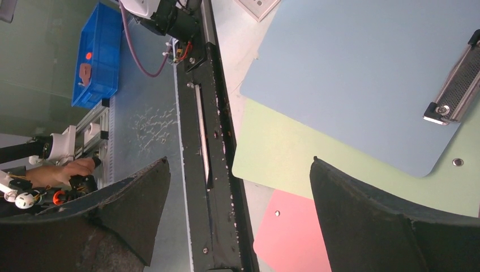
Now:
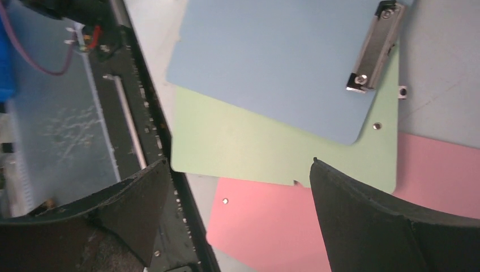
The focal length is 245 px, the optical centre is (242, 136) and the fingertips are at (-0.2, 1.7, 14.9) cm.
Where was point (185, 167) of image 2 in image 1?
[244, 174]
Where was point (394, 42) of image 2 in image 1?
out of view
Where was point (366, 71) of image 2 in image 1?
[449, 102]
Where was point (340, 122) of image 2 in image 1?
[412, 152]
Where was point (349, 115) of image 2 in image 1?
[424, 146]
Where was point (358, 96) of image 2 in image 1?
[436, 127]
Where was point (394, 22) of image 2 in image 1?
out of view
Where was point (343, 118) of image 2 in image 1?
[417, 149]
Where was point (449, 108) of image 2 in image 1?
out of view
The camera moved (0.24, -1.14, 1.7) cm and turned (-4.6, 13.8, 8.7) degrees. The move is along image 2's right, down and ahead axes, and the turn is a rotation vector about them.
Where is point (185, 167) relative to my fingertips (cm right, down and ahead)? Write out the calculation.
In image 1: (244, 174)
Lens distortion: small
With the camera's turn undone = (244, 174) rotated by (4.6, -13.8, -8.7) degrees = (189, 159)
Shift in y = 159 − 167 = -8 px, too small to triangulate
Depth by eye ≈ 38.1 cm
Right of the camera ≈ -8.7 cm
Down from the camera ≈ 4.9 cm
Offset = (right, down, depth) − fingertips = (-8.7, 4.9, 38.1) − (-0.2, 1.7, 14.9) = (-8.5, 3.2, 23.2) cm
Would closing now pinch that exact spot? no
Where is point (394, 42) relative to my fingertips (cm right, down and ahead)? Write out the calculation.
In image 1: out of view, so can't triangulate
Depth by eye ≈ 25.1 cm
Right of the camera ≈ 15.8 cm
Down from the camera ≈ -9.8 cm
Offset = (right, down, depth) − fingertips = (15.8, -9.8, 25.1) − (-0.2, 1.7, 14.9) = (16.0, -11.5, 10.2) cm
Would closing now pinch that exact spot? no
